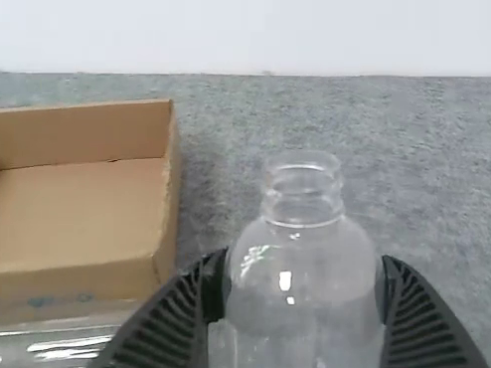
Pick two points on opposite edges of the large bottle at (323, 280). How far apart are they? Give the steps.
Actual span ≈ 4.0 cm
Endpoints: (226, 280), (381, 280)
Apparent span = 381 - 226 = 155 px
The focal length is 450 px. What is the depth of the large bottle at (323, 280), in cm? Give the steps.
Distance = focal length × actual span / apparent span = 450 × 4.0 / 155 = 11.6 cm
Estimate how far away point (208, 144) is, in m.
0.383
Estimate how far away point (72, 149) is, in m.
0.348
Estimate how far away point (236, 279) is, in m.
0.115
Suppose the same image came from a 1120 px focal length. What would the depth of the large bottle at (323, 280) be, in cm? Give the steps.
Distance = focal length × actual span / apparent span = 1120 × 4.0 / 155 = 28.9 cm
